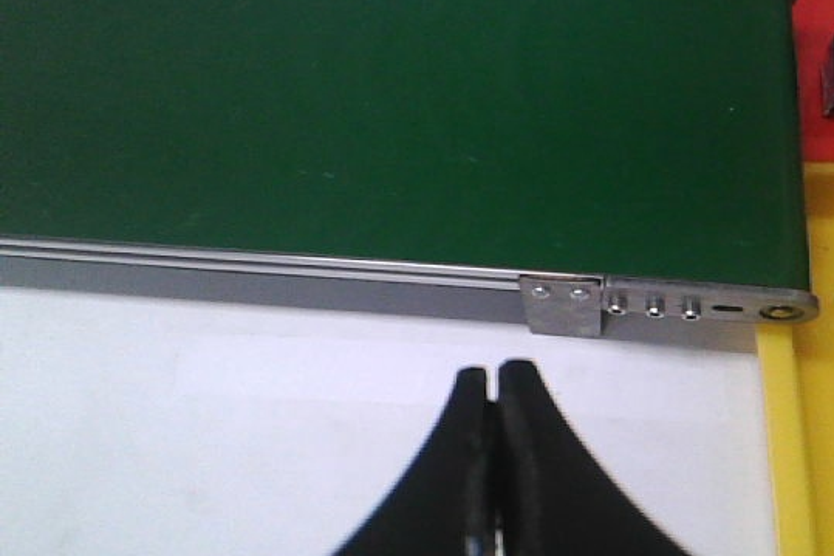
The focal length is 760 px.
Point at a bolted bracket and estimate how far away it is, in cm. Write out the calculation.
Pixel: (559, 304)
Edge pixels: (523, 305), (600, 307)
Apparent span = sqrt((600 - 523)^2 + (307 - 305)^2) = 77 px
True span ≈ 3.4 cm
Distance from the camera = focal length * true span / apparent span = 760 * 3.4 / 77 = 33.6 cm
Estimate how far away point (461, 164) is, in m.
0.330
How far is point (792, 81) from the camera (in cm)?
33.3
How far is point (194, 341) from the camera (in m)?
0.386
